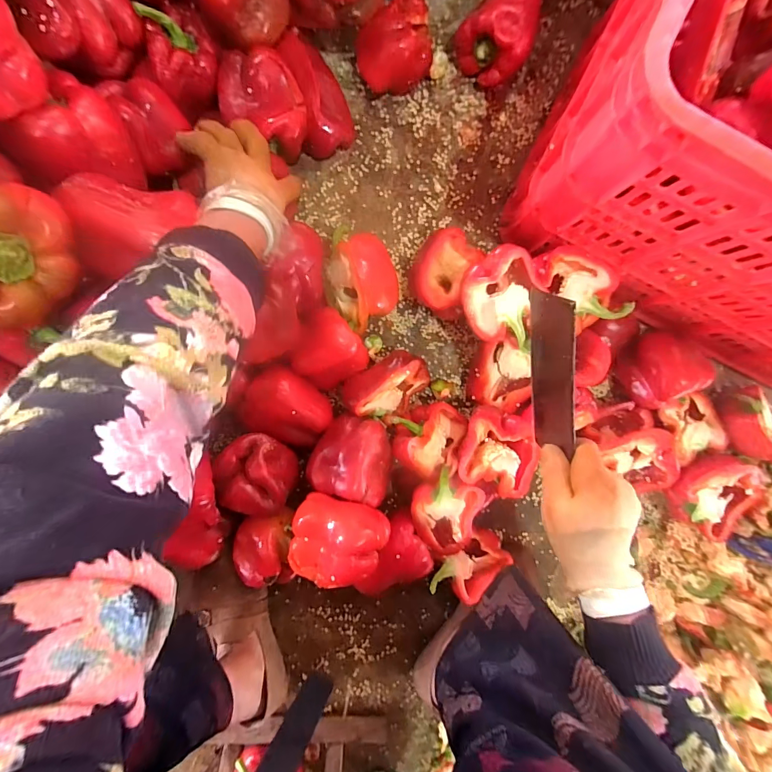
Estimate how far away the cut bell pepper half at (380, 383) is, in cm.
48.8
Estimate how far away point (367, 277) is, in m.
0.43
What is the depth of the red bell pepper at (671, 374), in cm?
48.8
